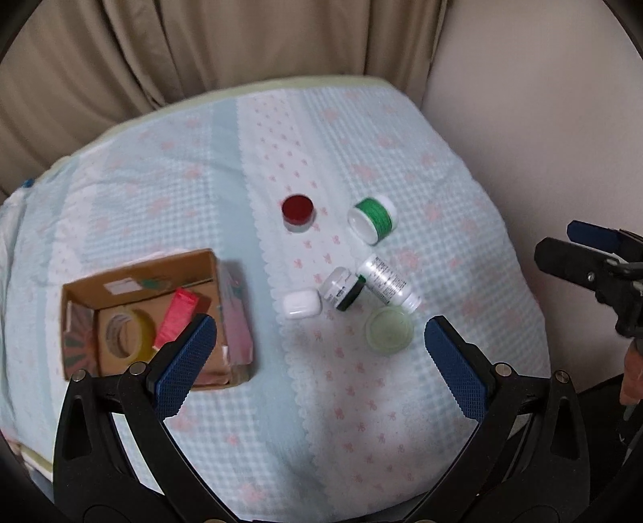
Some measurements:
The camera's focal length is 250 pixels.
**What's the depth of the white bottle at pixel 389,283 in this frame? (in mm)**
approx. 325mm

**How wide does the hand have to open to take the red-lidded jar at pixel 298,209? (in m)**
approx. 0.052m

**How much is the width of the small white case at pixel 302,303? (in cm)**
approx. 3.9cm

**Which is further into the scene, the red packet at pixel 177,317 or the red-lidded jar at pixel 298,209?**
the red-lidded jar

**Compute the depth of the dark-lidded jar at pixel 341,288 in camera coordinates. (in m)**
approx. 0.321m

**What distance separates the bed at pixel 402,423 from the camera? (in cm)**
approx. 26.4cm

